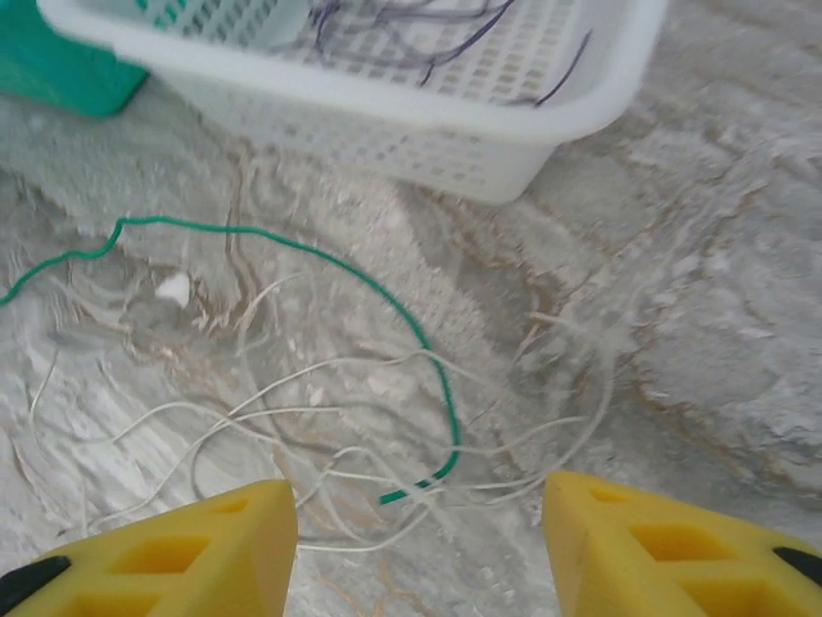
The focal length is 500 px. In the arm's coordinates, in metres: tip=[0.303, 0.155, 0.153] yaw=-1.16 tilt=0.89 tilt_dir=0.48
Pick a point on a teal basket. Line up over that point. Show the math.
Teal basket: pixel (64, 73)
Going straight down, the gripper lands at: (445, 526)
Error right in the picture ≈ -0.204 m
Error up in the picture ≈ 0.238 m
Picture right, in the arm's axes = (cos(yaw), sin(yaw)) = (cos(-1.16), sin(-1.16)) = (0.399, -0.917)
Picture up, in the arm's axes = (-sin(yaw), cos(yaw)) = (0.917, 0.399)
Move = error right * picture right + error up * picture up = -0.204 * (0.399, -0.917) + 0.238 * (0.917, 0.399) = (0.137, 0.282) m
New position = tip + move = (0.303, 0.155) + (0.137, 0.282) = (0.440, 0.437) m
Distance to move = sqrt(0.137^2 + 0.282^2) = 0.314 m
Lined up already (within 0.02 m)? 0.314 >= 0.02, so no
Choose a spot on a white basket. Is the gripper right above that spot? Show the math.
White basket: pixel (457, 122)
Going straight down, the gripper lands at: (445, 526)
Error right in the picture ≈ 0.014 m
Error up in the picture ≈ 0.123 m
Picture right, in the arm's axes = (cos(yaw), sin(yaw)) = (cos(-1.16), sin(-1.16)) = (0.399, -0.917)
Picture up, in the arm's axes = (-sin(yaw), cos(yaw)) = (0.917, 0.399)
Move = error right * picture right + error up * picture up = 0.014 * (0.399, -0.917) + 0.123 * (0.917, 0.399) = (0.118, 0.036) m
New position = tip + move = (0.303, 0.155) + (0.118, 0.036) = (0.421, 0.191) m
Distance to move = sqrt(0.118^2 + 0.036^2) = 0.123 m
Lined up (within 0.02 m)? 0.123 >= 0.02, so no
